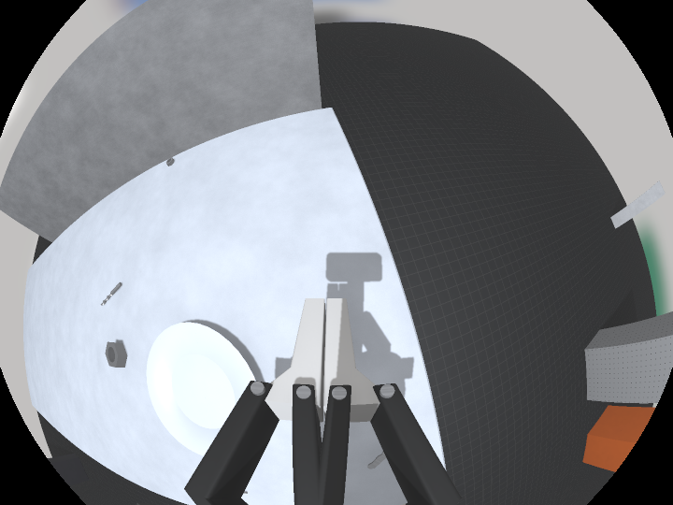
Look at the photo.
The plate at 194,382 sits 6.3 inches from the camera.
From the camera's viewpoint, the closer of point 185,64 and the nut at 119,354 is the nut at 119,354.
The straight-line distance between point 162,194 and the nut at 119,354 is 9.0 inches.
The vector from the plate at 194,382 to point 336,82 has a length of 75.5 inches.
